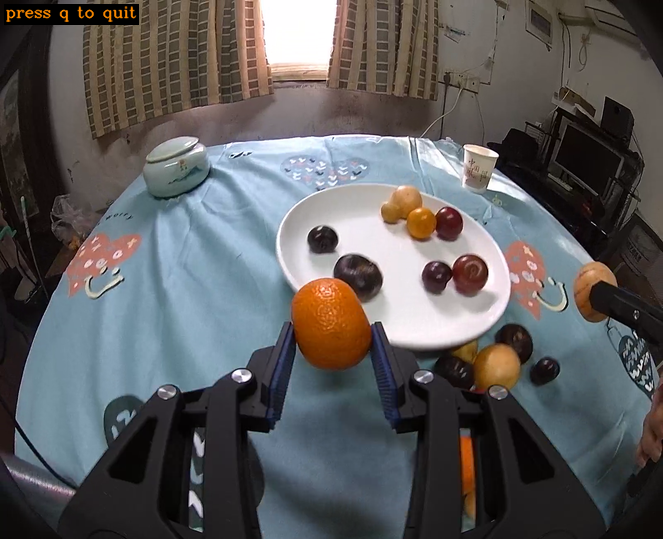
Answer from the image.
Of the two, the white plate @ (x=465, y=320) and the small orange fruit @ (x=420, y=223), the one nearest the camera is the white plate.
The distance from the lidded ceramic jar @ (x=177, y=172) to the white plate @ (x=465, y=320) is 47 centimetres.
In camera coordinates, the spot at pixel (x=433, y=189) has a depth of 41 centimetres.
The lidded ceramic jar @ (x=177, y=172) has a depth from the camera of 36 centimetres.
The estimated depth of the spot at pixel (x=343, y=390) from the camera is 18 centimetres.
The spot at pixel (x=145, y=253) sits 27 centimetres from the camera.
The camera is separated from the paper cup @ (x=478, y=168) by 39 centimetres.
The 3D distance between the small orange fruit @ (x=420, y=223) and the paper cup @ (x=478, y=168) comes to 24 centimetres.
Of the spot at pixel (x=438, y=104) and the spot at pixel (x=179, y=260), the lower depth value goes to the spot at pixel (x=179, y=260).
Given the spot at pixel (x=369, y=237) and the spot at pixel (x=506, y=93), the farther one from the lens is the spot at pixel (x=506, y=93).
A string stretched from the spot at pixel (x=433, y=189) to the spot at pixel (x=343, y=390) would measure 37 centimetres.
